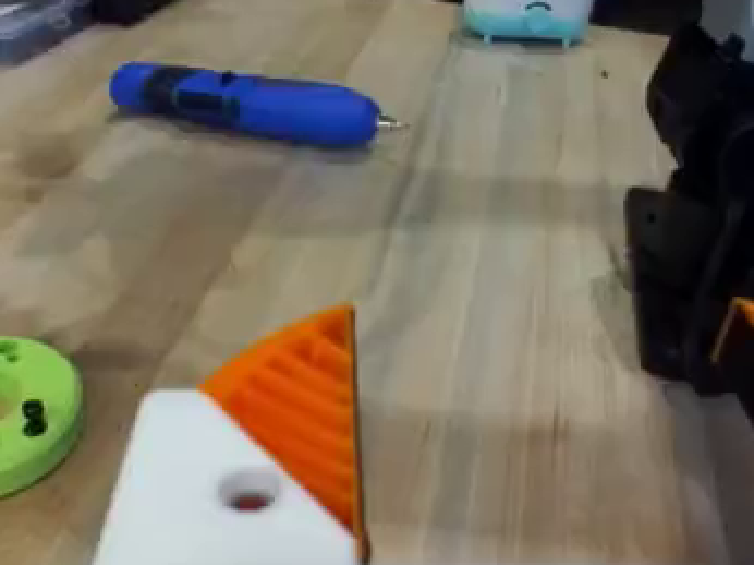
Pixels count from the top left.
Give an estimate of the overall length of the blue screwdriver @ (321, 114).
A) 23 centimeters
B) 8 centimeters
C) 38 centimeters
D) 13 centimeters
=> A
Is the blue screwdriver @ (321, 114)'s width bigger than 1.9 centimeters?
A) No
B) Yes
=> B
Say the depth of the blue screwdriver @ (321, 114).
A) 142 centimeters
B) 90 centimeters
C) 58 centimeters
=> C
